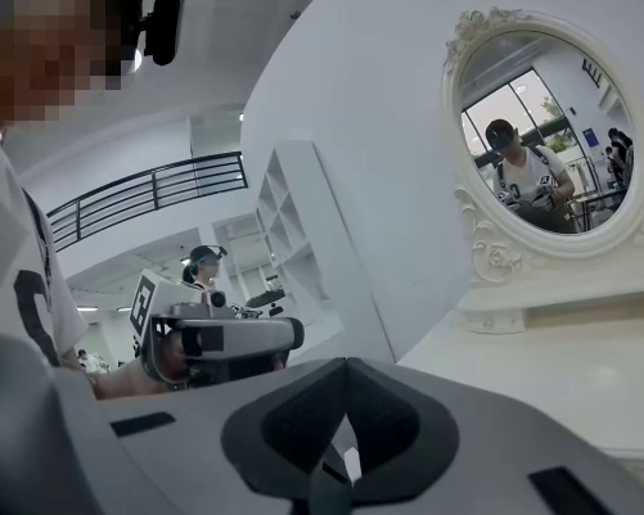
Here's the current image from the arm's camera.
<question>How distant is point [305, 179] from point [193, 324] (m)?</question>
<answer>Roughly 1.073 m.</answer>
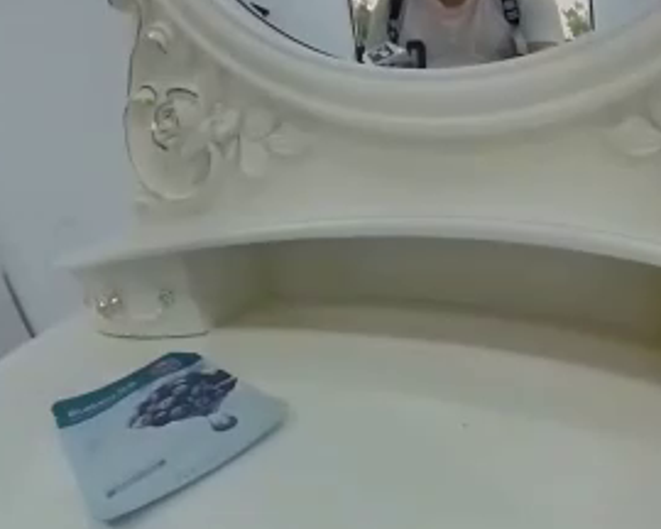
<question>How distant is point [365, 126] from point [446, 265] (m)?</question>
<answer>Roughly 0.130 m.</answer>
